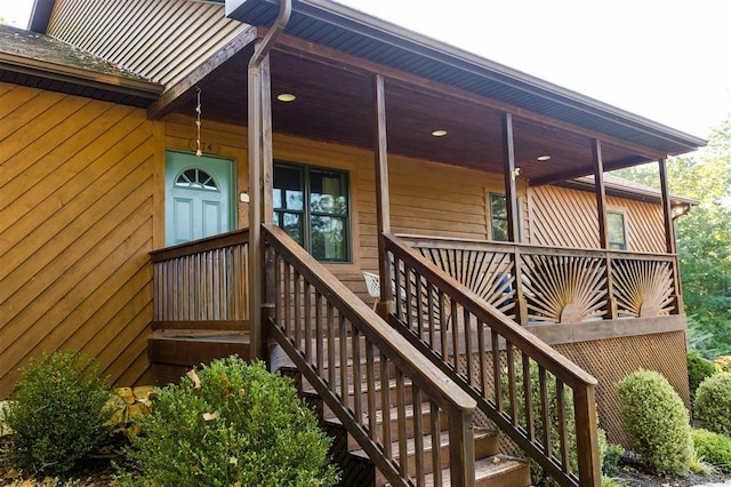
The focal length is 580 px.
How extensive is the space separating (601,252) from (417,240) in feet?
9.79

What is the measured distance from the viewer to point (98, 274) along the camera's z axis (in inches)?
227

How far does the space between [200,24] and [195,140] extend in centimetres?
135

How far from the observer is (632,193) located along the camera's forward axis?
12.8 m

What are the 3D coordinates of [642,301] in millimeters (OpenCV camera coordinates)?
(3585, 747, 7555)

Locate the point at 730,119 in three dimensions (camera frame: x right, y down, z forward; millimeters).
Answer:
(14801, -5026, 23672)

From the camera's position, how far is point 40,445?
4.01m

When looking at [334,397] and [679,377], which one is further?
[679,377]

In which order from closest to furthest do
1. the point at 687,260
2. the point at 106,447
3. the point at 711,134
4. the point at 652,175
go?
the point at 106,447 → the point at 687,260 → the point at 711,134 → the point at 652,175

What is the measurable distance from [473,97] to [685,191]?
882 inches

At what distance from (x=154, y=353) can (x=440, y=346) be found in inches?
114

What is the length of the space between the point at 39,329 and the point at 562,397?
4615mm

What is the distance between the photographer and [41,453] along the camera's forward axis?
4008mm

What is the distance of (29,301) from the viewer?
212 inches

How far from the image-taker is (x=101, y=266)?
579cm

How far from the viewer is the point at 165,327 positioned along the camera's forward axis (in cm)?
579

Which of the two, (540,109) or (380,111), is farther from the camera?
(540,109)

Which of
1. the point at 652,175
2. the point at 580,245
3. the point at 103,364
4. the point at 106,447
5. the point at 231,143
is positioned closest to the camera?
the point at 106,447

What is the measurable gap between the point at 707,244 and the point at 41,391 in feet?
69.5

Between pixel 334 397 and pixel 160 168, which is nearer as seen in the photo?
pixel 334 397

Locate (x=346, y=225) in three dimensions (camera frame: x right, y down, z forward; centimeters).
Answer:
(-26, -24, 800)

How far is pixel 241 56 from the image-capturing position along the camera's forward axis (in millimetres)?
4750

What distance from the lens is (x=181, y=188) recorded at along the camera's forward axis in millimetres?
6359
